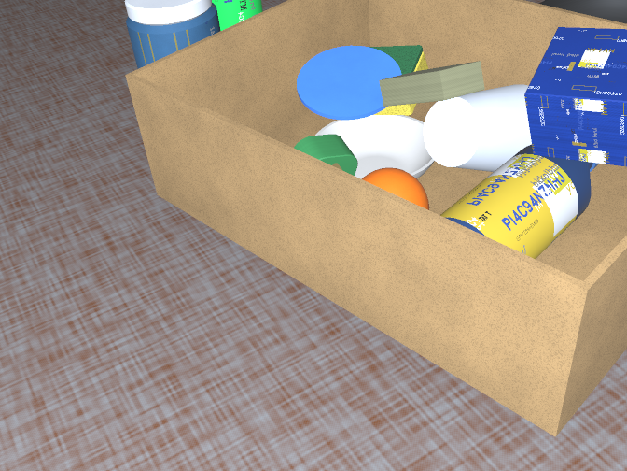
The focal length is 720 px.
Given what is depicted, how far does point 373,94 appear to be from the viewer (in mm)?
619

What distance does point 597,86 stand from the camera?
1.556 ft

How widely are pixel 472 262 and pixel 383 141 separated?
29.1 centimetres

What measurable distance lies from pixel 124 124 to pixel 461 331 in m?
0.470

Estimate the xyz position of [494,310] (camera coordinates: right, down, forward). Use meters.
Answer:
(0.103, 0.043, 0.410)

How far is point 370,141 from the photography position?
67.6cm

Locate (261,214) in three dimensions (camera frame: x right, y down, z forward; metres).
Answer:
(-0.039, -0.016, 0.542)

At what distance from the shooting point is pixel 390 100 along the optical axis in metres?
0.588

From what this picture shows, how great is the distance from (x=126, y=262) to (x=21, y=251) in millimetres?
97

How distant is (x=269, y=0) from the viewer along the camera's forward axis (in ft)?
3.307

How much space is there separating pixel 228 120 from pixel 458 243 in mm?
200

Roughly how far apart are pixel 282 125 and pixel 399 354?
0.323 metres

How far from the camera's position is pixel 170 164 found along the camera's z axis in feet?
1.998

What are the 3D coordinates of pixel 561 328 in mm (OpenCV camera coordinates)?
(131, 49, 380)

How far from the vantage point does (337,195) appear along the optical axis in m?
0.461

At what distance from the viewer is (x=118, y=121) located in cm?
77.3

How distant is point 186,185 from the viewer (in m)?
0.607

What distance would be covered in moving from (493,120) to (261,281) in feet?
0.708
